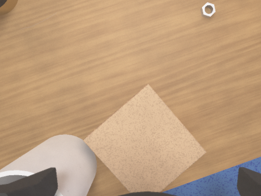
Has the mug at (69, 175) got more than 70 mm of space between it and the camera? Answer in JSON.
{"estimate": true}
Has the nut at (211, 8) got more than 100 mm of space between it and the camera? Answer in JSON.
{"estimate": true}
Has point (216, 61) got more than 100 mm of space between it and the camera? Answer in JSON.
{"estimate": true}
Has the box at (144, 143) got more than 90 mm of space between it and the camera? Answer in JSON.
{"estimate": true}
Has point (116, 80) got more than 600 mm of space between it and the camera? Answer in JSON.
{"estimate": false}
